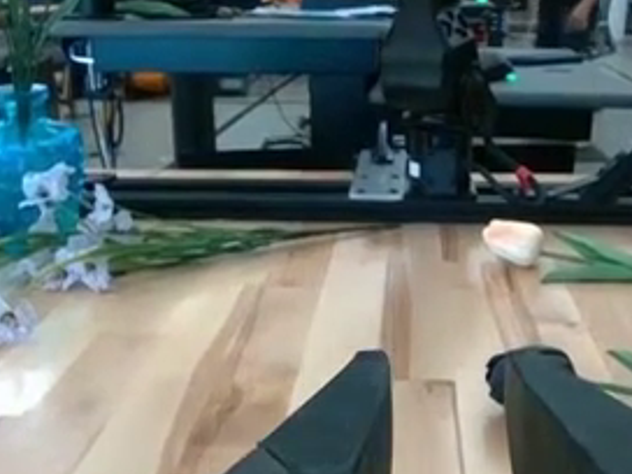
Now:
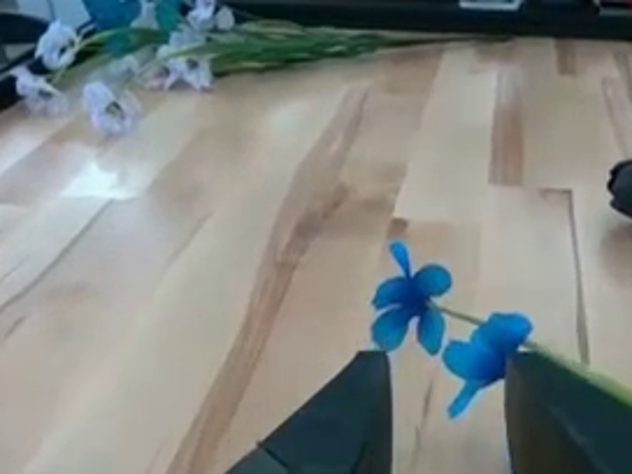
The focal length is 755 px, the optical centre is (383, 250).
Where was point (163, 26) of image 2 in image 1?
[62, 229]
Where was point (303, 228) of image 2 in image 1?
[198, 436]
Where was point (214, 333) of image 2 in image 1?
out of view
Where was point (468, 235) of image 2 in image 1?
hidden
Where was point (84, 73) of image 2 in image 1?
out of view
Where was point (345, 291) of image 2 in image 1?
out of view
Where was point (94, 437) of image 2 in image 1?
out of view
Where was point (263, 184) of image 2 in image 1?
[158, 391]
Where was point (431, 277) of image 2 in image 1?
out of view
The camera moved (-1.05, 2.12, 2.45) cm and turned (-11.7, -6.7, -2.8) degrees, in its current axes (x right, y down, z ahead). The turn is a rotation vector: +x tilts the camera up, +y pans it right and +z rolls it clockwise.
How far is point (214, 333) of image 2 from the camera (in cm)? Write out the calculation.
In image 1: out of view, so can't triangulate
Estimated depth ≈ 28.8 cm
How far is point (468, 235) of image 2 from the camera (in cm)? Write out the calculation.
In image 1: hidden, so can't triangulate
Estimated depth ≈ 35.0 cm
